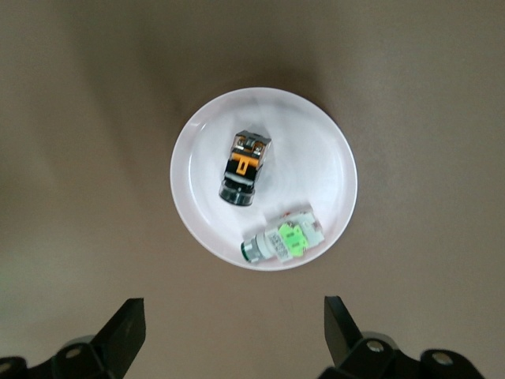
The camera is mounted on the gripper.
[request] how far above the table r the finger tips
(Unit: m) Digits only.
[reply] 0.163
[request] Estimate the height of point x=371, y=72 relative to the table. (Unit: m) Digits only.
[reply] 0.000
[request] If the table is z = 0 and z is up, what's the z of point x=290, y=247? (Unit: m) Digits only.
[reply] 0.027
